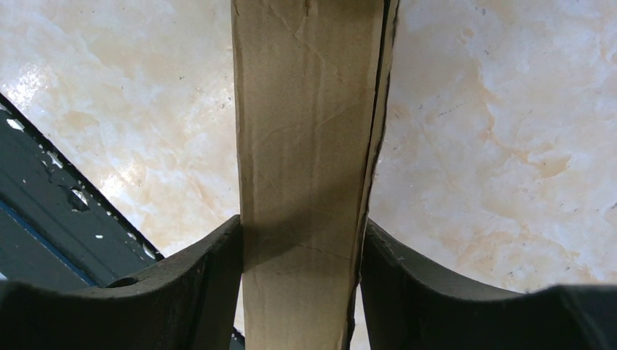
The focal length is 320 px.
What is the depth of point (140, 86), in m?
0.202
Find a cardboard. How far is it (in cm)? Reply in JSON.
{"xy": [309, 57], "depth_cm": 10.2}
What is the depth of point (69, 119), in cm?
21.3
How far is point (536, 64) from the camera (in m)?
0.186
